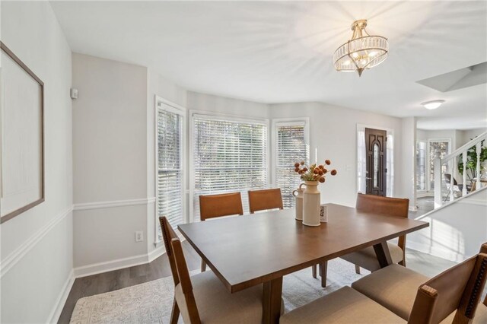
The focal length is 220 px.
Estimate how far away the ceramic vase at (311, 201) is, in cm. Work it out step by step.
Endpoints: (311, 181), (311, 226)
Real span ≈ 35.1 cm
Span in pixels = 226 - 181 = 45 px
Distance from the camera = focal length × real span / span in pixels = 220 × 35.1 / 45 = 171.6 cm
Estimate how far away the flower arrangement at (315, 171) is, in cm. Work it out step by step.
Endpoints: (295, 172), (336, 169)
Real span ≈ 31.2 cm
Span in pixels = √((336 - 295)² + (172 - 169)²) = 41 px
Distance from the camera = focal length × real span / span in pixels = 220 × 31.2 / 41 = 167.4 cm
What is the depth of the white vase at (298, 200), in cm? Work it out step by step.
Endpoints: (301, 182), (299, 221)
Real span ≈ 32.9 cm
Span in pixels = √((301 - 299)² + (221 - 182)²) = 39 px
Distance from the camera = focal length × real span / span in pixels = 220 × 32.9 / 39 = 185.6 cm
